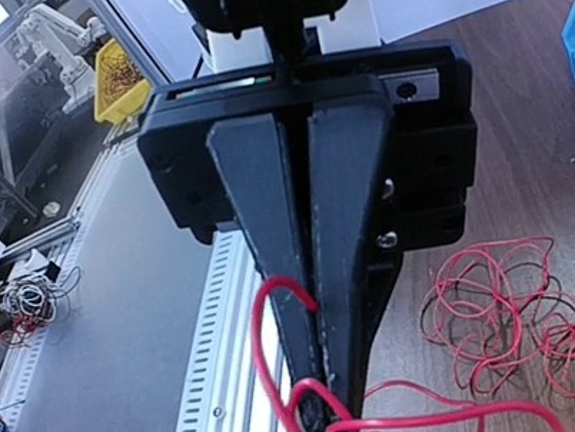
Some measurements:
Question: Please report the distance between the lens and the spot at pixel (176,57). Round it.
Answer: Estimated at 84 cm.

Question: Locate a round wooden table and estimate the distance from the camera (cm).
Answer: I can't see the round wooden table here.

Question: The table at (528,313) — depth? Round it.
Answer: 33 cm.

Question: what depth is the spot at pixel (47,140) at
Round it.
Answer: Looks like 377 cm.

